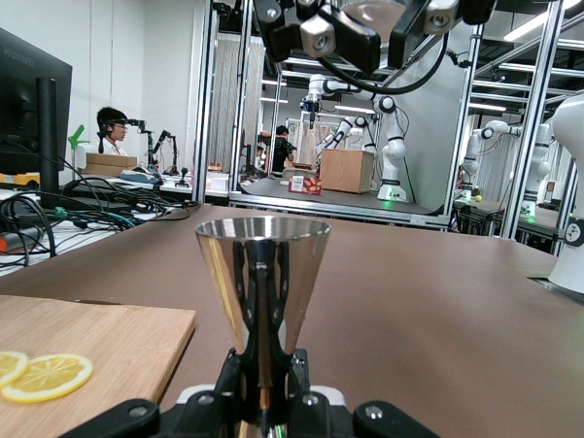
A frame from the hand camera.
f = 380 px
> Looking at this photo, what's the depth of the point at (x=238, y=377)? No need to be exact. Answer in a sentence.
The point at (x=238, y=377) sits 14 cm from the camera.
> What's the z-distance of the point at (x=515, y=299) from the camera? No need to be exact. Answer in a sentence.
The range from the camera to the point at (x=515, y=299) is 67 cm.
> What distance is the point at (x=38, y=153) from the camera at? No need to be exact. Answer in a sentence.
From where the picture was taken, the point at (x=38, y=153) is about 89 cm away.
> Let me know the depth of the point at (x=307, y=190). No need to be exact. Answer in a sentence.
The distance from the camera to the point at (x=307, y=190) comes out to 249 cm.
